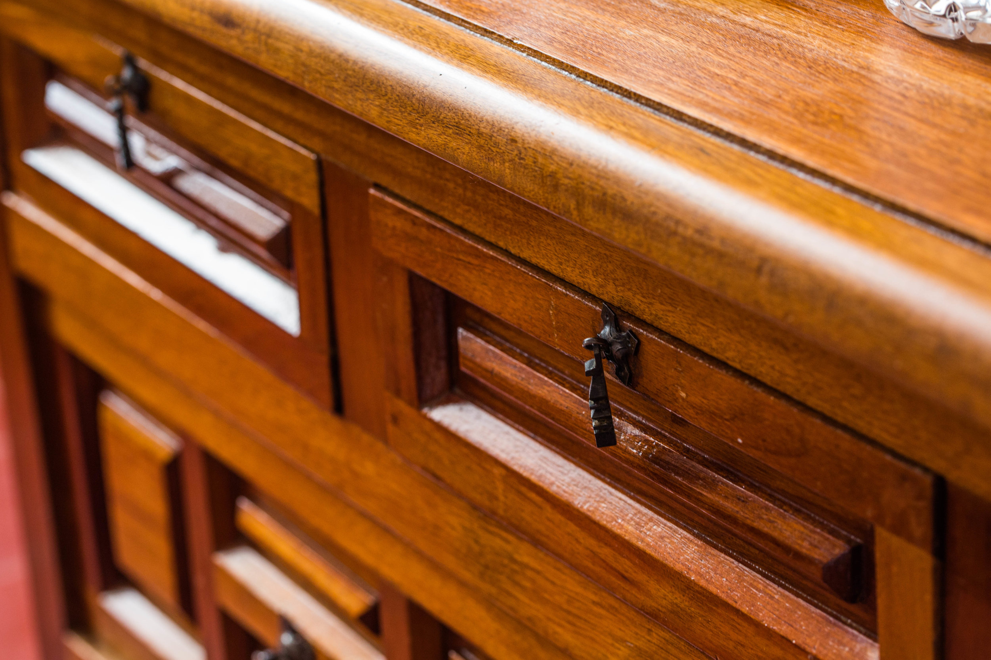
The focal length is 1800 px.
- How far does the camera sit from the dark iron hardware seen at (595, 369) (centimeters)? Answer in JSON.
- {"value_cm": 93.3}
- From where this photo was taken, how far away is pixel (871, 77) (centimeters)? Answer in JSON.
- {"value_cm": 93.5}
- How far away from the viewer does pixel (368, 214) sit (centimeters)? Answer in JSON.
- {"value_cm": 109.4}
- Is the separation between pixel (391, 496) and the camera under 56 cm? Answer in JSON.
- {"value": false}
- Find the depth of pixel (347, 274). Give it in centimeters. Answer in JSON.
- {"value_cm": 113.7}
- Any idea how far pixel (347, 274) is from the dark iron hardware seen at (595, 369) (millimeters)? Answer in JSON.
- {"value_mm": 257}
